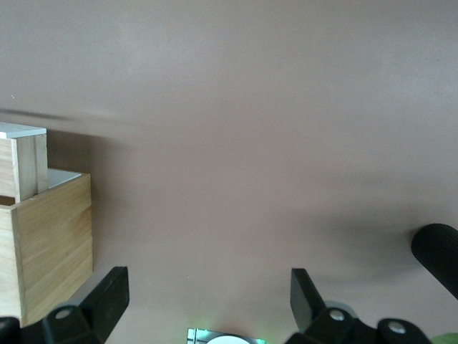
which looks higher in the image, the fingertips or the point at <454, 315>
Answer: In the image, the fingertips appear higher than the point at <454, 315>.
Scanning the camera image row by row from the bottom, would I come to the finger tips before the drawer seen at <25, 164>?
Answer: Yes.
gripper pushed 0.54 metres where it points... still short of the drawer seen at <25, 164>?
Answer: No.
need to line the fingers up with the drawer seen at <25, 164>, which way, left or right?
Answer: Hmm, left.
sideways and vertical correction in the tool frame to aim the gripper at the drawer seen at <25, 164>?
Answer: It's 0.305 metres to the left and 0.042 metres up in the gripper's frame.
